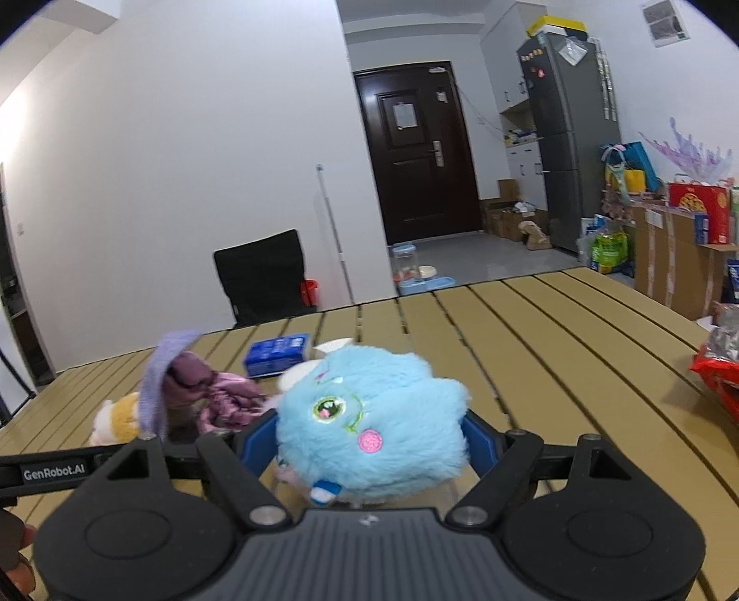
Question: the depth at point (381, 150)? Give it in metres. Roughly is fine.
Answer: 3.5 m.

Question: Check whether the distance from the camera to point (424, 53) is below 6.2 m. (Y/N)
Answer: Y.

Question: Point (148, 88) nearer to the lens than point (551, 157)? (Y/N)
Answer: Y.

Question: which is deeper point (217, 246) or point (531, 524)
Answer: Point (217, 246).

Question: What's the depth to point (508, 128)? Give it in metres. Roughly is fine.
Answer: 3.3 m.

